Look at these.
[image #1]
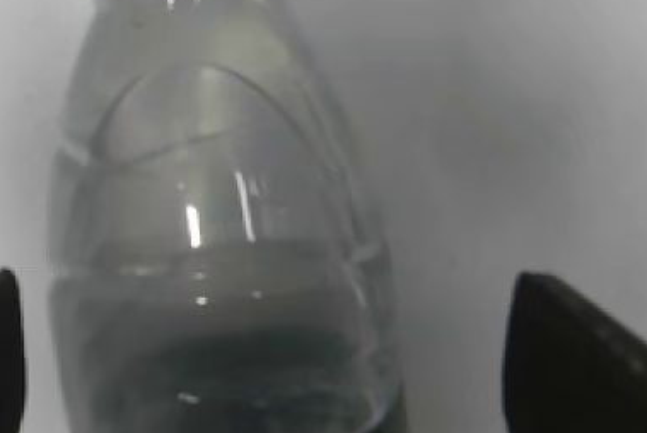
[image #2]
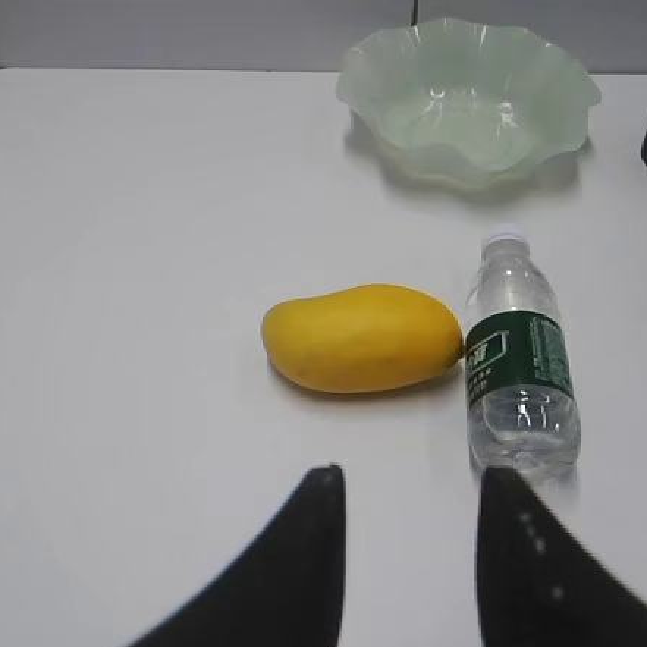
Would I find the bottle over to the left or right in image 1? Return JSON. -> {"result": "left"}
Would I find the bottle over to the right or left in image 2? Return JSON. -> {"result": "right"}
